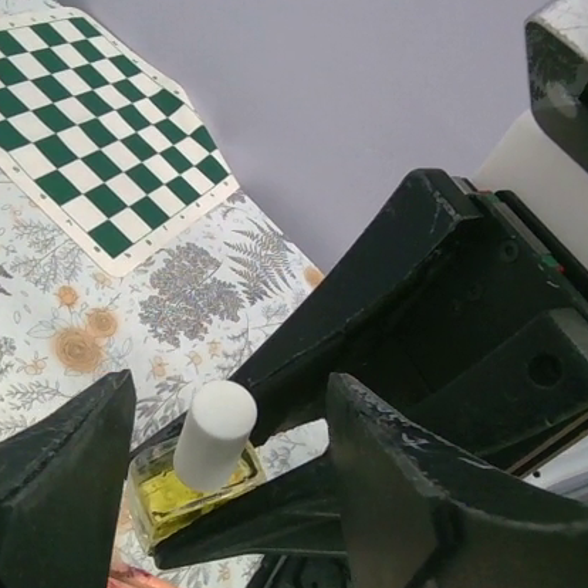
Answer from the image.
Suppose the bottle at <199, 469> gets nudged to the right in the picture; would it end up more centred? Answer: yes
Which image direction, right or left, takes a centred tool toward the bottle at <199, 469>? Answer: left
